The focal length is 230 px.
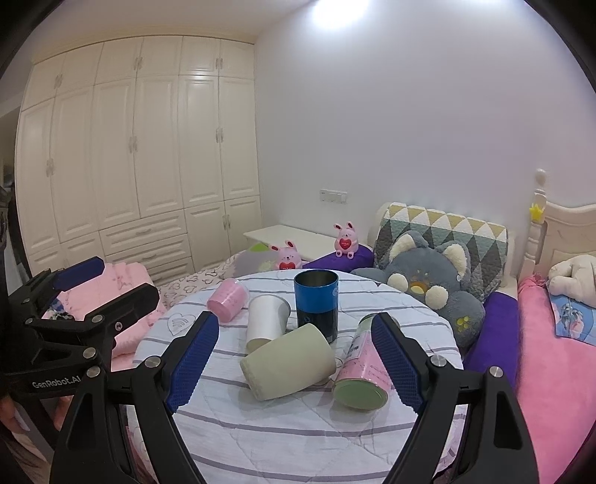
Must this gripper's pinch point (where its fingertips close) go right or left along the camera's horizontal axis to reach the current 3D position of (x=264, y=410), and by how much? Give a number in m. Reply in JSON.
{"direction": "left", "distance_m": 0.038}

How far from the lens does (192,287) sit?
1.40 metres

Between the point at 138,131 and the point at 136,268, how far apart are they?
1.11 meters

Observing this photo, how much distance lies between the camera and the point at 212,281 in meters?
1.47

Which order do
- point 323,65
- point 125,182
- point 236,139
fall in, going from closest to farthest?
point 323,65
point 125,182
point 236,139

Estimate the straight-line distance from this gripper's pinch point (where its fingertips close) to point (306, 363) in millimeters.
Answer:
145

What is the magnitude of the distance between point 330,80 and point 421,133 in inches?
29.88

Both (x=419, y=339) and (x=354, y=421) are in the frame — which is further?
(x=419, y=339)

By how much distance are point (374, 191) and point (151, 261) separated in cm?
179.5

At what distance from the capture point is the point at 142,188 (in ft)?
4.93

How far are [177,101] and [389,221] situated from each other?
1889 millimetres

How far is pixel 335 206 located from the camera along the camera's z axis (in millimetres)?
1551

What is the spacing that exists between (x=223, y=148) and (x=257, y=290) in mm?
1805

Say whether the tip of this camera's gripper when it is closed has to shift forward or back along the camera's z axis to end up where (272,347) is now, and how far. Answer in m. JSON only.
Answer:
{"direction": "forward", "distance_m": 0.128}

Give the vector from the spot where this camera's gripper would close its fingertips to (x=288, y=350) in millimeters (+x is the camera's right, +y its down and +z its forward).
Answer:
(-8, 74, 122)

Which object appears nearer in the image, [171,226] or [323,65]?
[323,65]

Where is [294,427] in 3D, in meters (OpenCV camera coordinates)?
(0.000, 0.196, 0.207)

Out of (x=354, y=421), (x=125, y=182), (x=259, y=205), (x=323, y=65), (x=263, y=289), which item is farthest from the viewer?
(x=259, y=205)

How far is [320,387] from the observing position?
0.26 meters

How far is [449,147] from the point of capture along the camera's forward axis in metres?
0.85

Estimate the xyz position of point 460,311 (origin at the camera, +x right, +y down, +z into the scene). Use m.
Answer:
(0.583, 0.199, 0.637)

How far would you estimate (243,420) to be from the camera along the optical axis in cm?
21.5

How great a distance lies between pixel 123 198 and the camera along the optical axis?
4.631 feet

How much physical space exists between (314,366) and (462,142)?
3.818 feet

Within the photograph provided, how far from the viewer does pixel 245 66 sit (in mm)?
1695

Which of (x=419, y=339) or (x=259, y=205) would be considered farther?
(x=259, y=205)

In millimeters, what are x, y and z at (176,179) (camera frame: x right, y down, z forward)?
(-990, -634, 1675)
